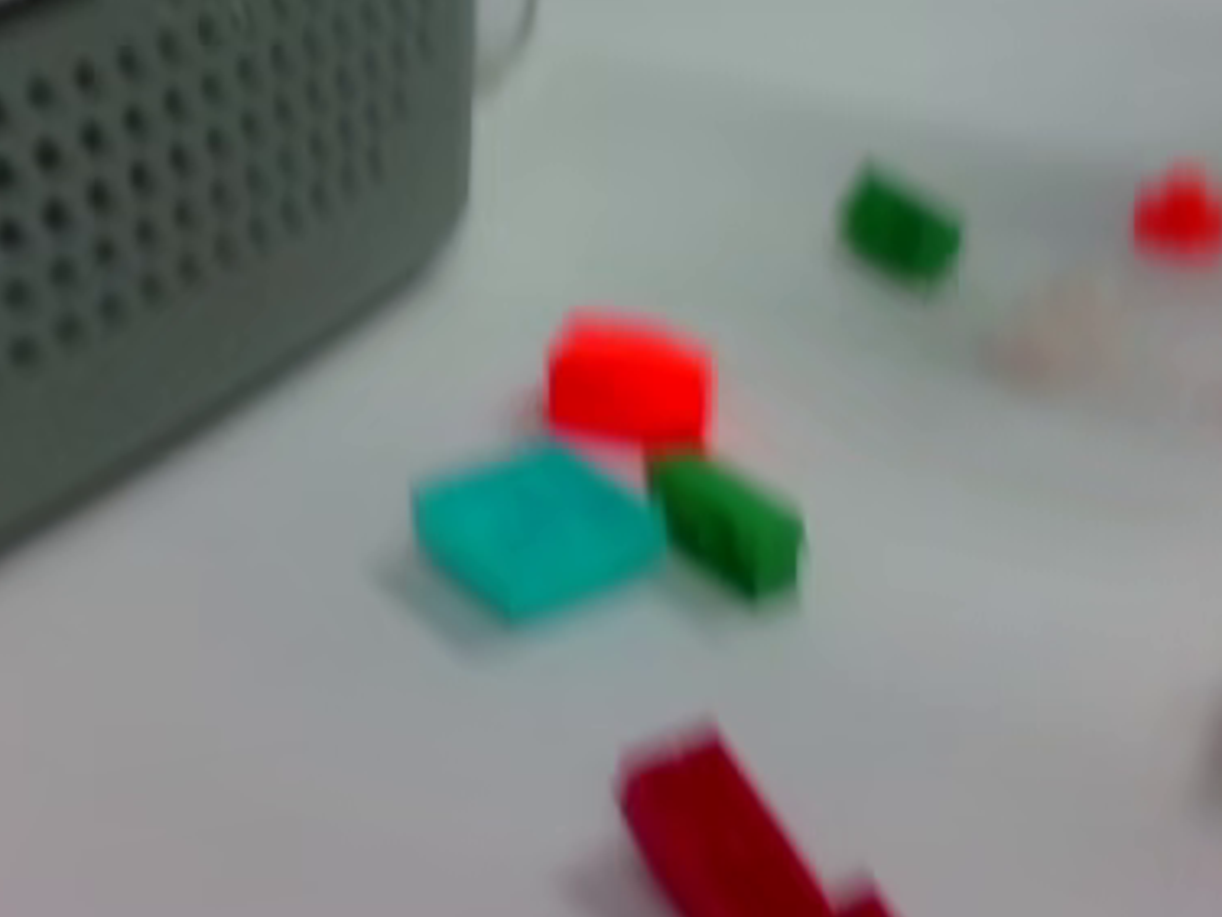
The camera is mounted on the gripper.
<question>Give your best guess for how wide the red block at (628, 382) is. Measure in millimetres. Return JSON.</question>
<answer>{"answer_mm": 31}</answer>
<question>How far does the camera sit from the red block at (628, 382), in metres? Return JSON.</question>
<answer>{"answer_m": 0.381}</answer>
